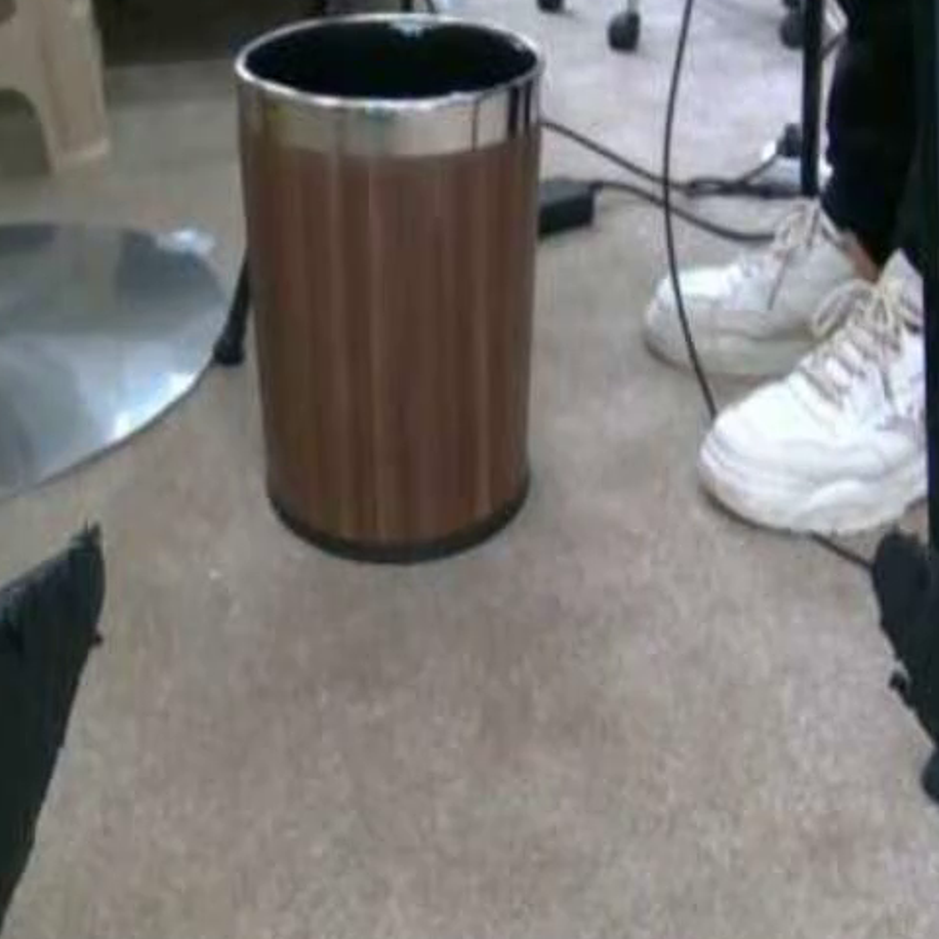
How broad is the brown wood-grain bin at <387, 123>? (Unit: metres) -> 0.21
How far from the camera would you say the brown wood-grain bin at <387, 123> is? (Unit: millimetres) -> 604
